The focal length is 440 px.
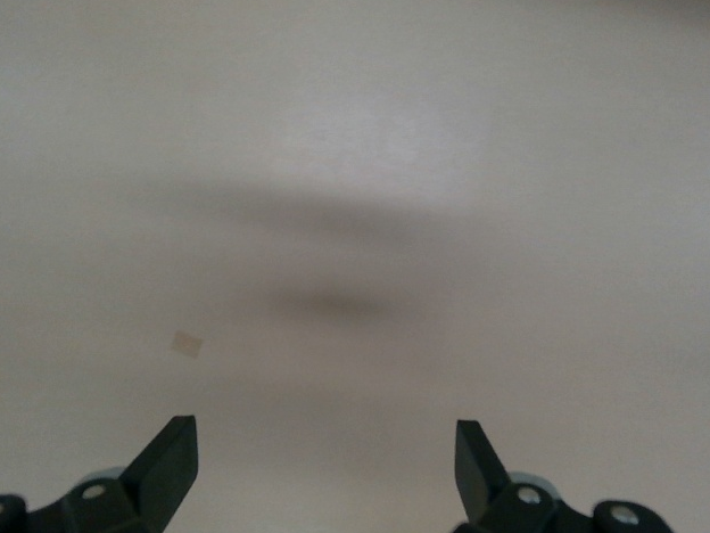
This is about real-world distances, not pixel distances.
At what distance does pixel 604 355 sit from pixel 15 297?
2.089 feet

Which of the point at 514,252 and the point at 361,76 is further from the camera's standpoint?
the point at 514,252

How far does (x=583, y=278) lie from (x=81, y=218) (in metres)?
0.524

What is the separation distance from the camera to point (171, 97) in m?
0.427

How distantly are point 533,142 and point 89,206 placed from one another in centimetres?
45.1

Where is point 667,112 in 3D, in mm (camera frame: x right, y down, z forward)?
(307, -151, 425)

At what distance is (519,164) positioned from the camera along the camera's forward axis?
17.18 inches

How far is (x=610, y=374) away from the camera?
478mm

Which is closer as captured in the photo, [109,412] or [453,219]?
[453,219]

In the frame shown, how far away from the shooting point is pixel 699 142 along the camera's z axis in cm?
43.1

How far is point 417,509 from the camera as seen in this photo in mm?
511

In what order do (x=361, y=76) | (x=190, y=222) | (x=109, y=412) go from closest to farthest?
1. (x=361, y=76)
2. (x=190, y=222)
3. (x=109, y=412)

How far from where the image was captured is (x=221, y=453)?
501 mm

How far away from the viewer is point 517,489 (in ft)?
0.347

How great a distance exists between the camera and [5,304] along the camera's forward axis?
468 millimetres

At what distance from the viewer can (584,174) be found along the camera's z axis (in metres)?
0.438

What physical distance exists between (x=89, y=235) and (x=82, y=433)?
228 millimetres

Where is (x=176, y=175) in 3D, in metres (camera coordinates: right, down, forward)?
(-0.178, -0.091, 0.441)

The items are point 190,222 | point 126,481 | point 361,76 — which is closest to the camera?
point 126,481

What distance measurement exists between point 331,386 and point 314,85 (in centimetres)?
31.2

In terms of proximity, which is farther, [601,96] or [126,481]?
[601,96]

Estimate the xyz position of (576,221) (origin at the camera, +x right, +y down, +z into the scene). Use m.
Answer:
(0.227, -0.046, 0.447)

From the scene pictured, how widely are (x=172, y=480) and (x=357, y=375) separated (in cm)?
35.9
